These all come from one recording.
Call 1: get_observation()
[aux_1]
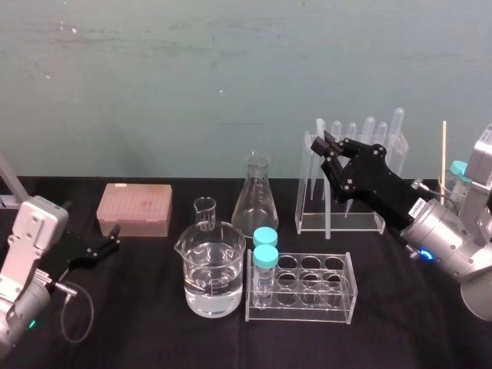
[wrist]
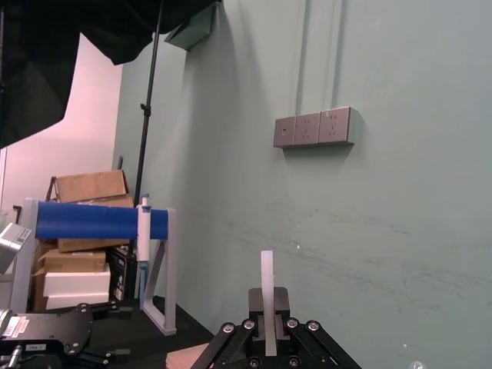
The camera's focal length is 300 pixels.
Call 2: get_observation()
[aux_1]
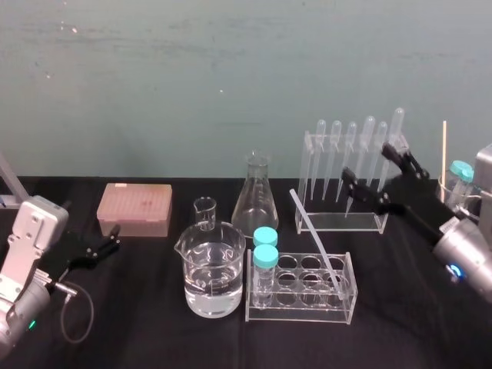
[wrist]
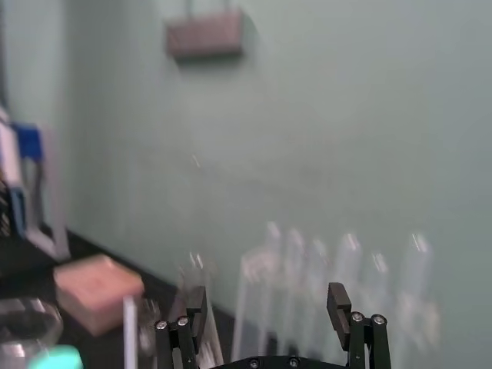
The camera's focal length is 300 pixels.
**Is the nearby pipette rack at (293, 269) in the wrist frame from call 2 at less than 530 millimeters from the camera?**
Yes

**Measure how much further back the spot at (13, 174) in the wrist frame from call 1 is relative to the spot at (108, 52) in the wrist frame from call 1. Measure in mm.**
915 millimeters

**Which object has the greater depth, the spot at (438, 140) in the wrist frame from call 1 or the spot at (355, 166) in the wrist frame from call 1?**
The spot at (355, 166) in the wrist frame from call 1

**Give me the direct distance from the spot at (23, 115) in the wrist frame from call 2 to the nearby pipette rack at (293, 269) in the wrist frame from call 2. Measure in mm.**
1795 millimeters

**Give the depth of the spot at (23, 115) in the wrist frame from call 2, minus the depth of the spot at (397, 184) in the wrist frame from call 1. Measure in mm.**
867 millimeters

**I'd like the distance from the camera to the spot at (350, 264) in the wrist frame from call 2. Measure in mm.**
230 millimeters

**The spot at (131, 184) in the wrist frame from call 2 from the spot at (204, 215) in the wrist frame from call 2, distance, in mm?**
355 millimeters

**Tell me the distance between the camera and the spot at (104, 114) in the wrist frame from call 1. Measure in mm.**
2480 millimeters

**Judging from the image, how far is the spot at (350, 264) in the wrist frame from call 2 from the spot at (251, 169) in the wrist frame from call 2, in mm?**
557 millimeters

